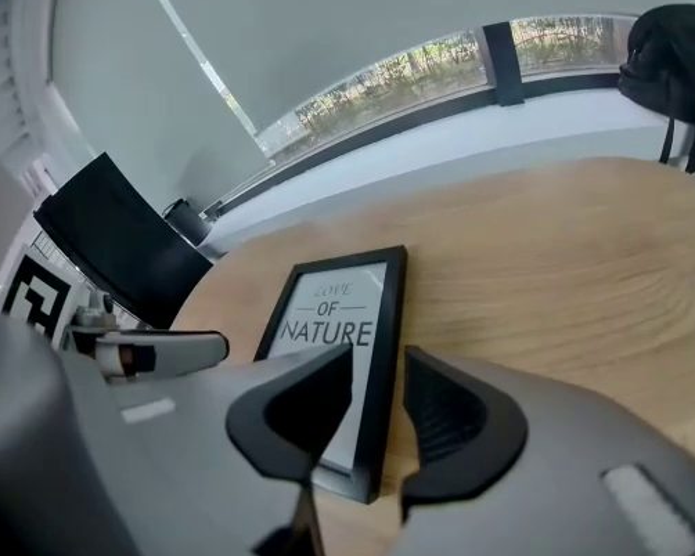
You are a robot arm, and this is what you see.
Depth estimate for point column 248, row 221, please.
84.2 cm

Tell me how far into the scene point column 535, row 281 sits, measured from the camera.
12.1 cm

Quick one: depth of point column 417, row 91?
49.0 cm

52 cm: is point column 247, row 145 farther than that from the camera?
Yes

